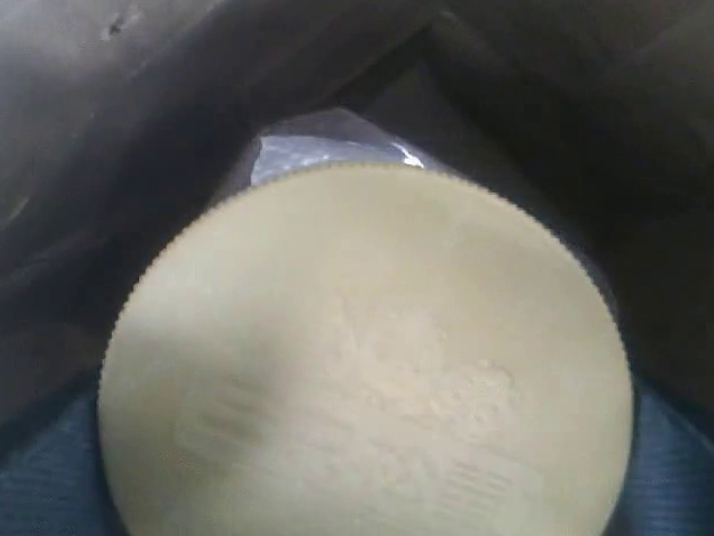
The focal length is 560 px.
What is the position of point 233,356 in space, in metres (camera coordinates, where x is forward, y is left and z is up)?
(0.073, 0.016, -0.011)

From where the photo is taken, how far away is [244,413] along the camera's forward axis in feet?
0.242

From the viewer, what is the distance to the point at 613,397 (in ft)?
0.247

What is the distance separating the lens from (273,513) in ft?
0.215

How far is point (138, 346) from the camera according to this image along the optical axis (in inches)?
2.87

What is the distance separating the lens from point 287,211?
0.237ft

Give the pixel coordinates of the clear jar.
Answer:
(365, 364)

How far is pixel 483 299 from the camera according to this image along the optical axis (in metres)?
0.073

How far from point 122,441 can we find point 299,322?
0.027m

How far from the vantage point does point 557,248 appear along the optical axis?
7.3 cm

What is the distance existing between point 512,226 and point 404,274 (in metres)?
0.015

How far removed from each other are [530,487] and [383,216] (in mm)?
40

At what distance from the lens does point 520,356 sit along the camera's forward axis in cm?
7.4

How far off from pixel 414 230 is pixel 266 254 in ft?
0.064

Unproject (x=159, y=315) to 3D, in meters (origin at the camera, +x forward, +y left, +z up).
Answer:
(0.073, 0.025, -0.006)
